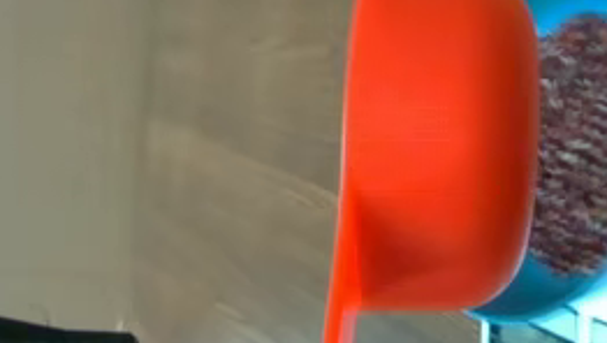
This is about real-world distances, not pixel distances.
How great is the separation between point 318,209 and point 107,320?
0.568m

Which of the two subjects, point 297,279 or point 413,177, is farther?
point 297,279

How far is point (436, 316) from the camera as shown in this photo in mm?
509

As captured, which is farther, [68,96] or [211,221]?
[68,96]

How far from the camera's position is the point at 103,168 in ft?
3.465

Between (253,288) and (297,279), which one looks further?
(253,288)

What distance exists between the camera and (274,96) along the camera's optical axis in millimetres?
728

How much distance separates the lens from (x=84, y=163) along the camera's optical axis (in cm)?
104.3

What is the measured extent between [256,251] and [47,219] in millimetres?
413

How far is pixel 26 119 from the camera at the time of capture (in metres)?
0.994

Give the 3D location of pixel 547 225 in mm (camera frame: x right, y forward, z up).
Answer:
(119, 357, -26)

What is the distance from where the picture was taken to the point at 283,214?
2.309 ft

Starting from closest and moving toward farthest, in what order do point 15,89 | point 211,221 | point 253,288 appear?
point 253,288
point 211,221
point 15,89

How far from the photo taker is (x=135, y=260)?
1.074 metres

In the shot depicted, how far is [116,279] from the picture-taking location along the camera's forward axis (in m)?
1.096

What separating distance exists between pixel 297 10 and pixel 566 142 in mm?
396

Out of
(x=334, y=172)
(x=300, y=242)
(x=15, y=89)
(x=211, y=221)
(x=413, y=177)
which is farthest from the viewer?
(x=15, y=89)

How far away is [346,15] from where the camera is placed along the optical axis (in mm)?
624

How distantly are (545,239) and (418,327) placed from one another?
0.187 metres

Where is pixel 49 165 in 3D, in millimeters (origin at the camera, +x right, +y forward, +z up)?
(-334, 1022, 7)

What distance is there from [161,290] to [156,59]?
1.014ft

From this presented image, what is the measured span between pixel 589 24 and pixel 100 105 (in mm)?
801

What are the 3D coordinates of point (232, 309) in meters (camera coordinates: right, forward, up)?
(-0.072, 0.792, -0.144)
